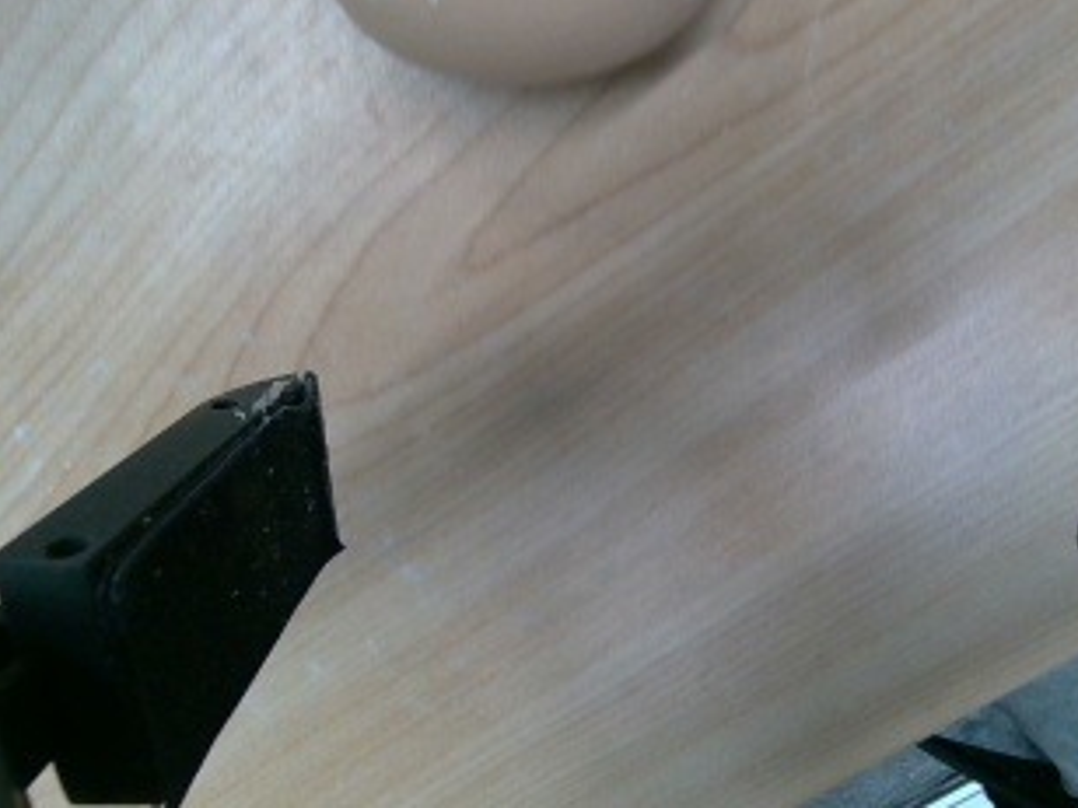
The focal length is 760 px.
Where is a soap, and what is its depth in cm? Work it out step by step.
Position in the image: (498, 26)
Endpoints: (358, 26), (684, 26)
Size in pixels = 684 - 358 = 326 px
Real size ≈ 4.6 cm
Distance from the camera = focal length × real size / size in pixels = 760 × 4.6 / 326 = 10.7 cm
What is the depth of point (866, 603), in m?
0.139
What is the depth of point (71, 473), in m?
0.133
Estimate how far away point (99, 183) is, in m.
0.115
